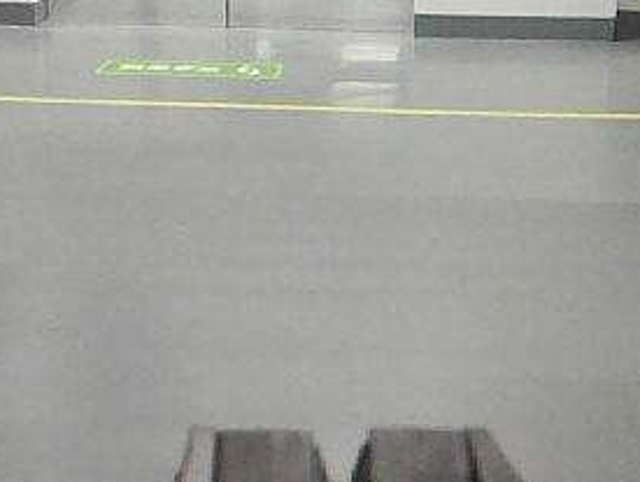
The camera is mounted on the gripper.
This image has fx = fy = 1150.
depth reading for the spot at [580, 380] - 2.01m
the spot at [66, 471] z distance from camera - 1.70m
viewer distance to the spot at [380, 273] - 2.50m
